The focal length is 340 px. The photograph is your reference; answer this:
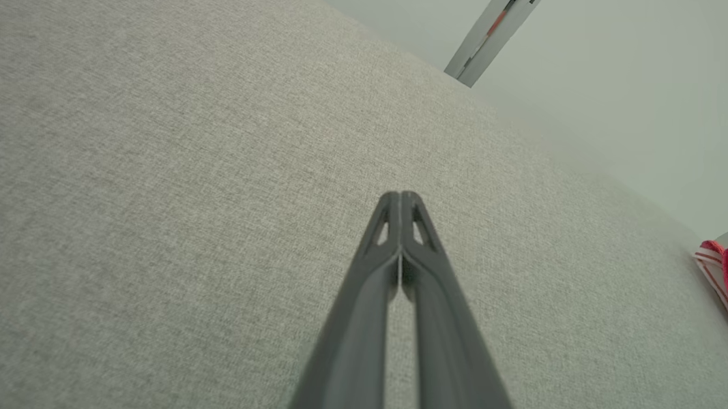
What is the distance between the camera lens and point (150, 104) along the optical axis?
186 mm

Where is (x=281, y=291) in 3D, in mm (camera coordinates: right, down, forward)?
(-38, 40, 161)

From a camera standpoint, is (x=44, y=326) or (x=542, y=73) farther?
(x=542, y=73)

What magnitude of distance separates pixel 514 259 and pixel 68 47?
1.005 ft

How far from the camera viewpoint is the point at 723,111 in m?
0.658

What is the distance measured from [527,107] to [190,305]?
2.578 feet

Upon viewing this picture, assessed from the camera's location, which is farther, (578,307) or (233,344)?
(578,307)

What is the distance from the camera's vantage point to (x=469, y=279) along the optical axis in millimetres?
207

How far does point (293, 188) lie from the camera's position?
19.2cm

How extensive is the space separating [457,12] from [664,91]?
1.630 ft

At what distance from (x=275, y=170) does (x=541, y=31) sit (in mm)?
674

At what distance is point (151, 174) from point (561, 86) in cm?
79.0

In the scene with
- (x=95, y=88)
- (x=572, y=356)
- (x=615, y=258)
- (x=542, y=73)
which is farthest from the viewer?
(x=542, y=73)

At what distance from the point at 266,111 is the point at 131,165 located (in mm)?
83

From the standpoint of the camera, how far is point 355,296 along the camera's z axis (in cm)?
7.0

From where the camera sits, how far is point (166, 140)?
17.7cm

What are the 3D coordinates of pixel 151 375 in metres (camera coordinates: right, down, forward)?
(-0.078, 0.063, 0.129)

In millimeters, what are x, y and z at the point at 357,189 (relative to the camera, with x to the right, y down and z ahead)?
(-3, -10, 211)

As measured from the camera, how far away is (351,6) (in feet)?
2.095

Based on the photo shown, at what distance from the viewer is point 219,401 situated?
133mm

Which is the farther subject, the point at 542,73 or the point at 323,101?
the point at 542,73

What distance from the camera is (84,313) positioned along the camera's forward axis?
0.427ft

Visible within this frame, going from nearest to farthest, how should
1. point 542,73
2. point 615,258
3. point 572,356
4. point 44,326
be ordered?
point 44,326 → point 572,356 → point 615,258 → point 542,73
